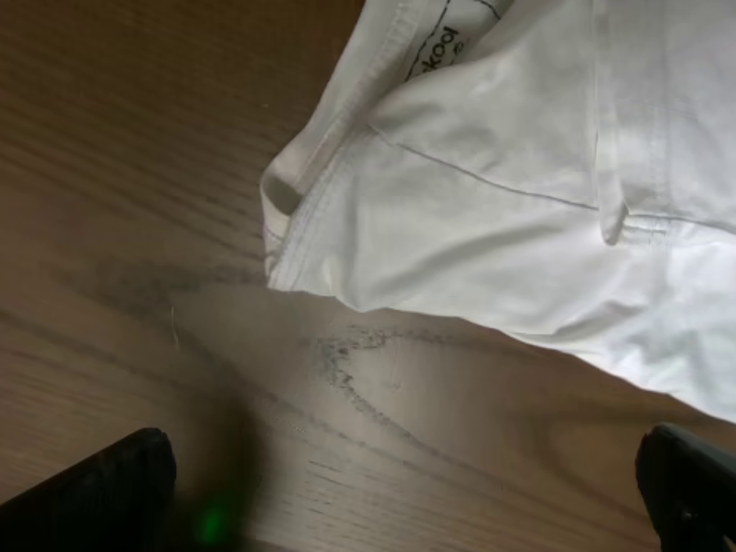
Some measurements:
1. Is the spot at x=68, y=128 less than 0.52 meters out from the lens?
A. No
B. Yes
B
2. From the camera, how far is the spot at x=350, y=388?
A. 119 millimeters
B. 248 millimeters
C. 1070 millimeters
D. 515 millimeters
B
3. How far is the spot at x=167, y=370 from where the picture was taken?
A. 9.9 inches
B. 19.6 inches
A
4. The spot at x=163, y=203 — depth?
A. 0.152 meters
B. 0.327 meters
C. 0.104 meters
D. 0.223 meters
D
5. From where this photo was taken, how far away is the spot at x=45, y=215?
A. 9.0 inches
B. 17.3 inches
A
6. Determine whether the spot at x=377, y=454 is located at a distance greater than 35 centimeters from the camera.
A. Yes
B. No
B
